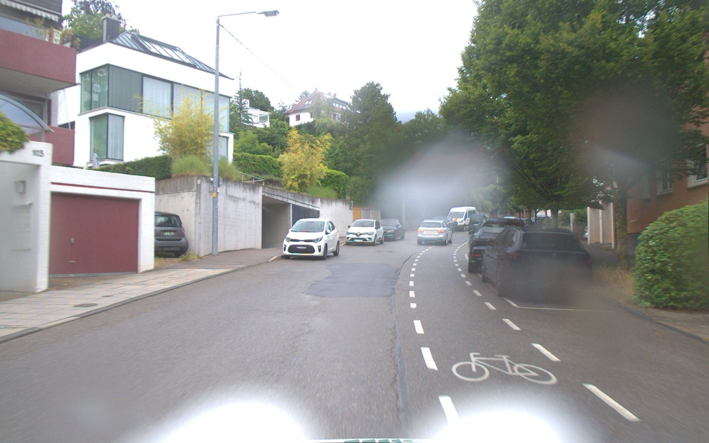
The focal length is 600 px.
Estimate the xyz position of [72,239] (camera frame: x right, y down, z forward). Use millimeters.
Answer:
(-7667, 548, 15856)

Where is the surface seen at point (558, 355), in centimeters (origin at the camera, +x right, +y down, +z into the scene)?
(238, 158, 717)

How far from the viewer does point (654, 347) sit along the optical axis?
25.9 feet

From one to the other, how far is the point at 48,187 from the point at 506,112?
14.0m

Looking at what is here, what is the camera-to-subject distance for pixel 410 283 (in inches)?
590

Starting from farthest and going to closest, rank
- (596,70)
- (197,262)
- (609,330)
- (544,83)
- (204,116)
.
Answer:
(204,116) > (197,262) > (544,83) > (596,70) > (609,330)

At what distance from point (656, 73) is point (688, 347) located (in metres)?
6.48

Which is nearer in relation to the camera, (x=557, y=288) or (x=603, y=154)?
(x=557, y=288)

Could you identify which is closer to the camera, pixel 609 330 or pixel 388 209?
pixel 609 330

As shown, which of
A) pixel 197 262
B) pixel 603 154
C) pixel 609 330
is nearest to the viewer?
pixel 609 330

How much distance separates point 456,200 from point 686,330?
63.0 meters

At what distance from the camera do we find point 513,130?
19.3 metres

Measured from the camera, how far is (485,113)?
20.4m

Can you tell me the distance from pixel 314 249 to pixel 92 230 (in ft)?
26.4

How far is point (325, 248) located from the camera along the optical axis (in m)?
22.3

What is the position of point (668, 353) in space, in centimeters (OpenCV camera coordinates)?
(389, 163, 753)

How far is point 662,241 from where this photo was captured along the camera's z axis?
1104 cm

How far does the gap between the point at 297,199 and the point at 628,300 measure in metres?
23.8

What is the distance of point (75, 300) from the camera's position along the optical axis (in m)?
10.8

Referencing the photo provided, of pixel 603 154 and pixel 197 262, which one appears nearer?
pixel 603 154

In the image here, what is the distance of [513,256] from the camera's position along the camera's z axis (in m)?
12.2

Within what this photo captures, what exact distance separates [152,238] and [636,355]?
14134 mm

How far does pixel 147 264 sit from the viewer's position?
691 inches
